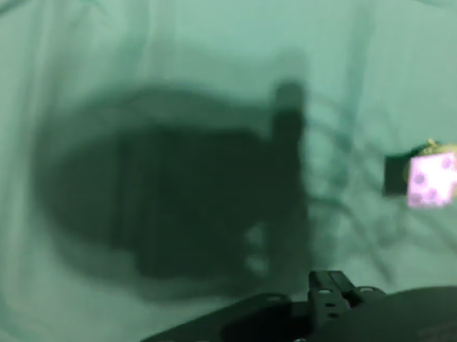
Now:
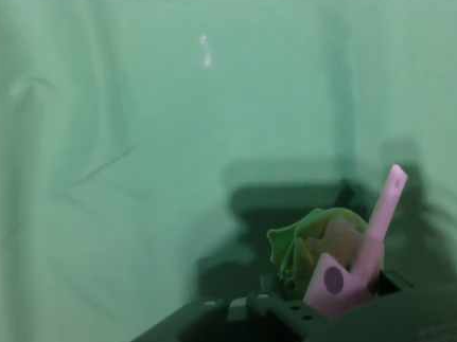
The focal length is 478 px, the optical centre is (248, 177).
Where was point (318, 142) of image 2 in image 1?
[324, 114]
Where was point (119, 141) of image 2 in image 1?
[157, 75]
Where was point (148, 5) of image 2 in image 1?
out of view
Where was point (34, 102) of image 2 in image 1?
[87, 21]
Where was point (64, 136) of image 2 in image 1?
[108, 58]
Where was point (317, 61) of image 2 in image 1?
[341, 46]
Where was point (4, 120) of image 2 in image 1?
[55, 30]
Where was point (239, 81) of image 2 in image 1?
[273, 46]
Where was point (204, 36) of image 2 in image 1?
out of view
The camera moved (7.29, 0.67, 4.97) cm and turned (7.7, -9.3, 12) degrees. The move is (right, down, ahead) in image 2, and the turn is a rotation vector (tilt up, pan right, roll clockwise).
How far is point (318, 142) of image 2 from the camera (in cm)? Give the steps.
In image 1: (324, 114)
Lens distortion: small
Without the rotation = (324, 114) rotated by (-7.7, 9.3, -12) degrees = (396, 154)
Shift in x = 396 − 318 = 78 px
Pixels from centre = 396 − 248 = 148 px
Depth = (focal length × move right − pixels from centre × move ahead) / shift = (478 × 7.29 − 148 × 4.97) / 78 = (3484.62 − 735.56) / 78 = 2749.06 / 78 = 35.2 cm
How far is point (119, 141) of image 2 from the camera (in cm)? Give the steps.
In image 1: (157, 75)
Lens distortion: small
Without the rotation = (157, 75) rotated by (-7.7, 9.3, -12) degrees = (224, 154)
Shift in x = 224 − 119 = 105 px
Pixels from centre = 224 − 248 = -24 px
Depth = (focal length × move right − pixels from centre × move ahead) / shift = (478 × 7.29 − (-24) × 4.97) / 105 = (3484.62 − (-119.28)) / 105 = 3603.9 / 105 = 34.3 cm
